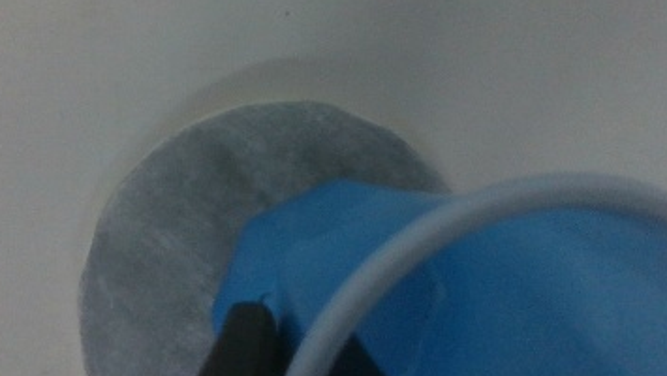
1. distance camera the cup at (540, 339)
About 18.6 centimetres.
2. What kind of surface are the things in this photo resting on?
They are on a plain, pale surface.
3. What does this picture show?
A blurry close-up shows a blue cup-like object with a pale rim above a flat grey disc on a pale surface, with dark gripper tips at the bottom edge.
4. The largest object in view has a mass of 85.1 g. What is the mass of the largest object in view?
Its mass is 85.1 g.
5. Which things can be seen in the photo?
A blue cup-like object with a pale rim, a grey round disc, and dark gripper tips
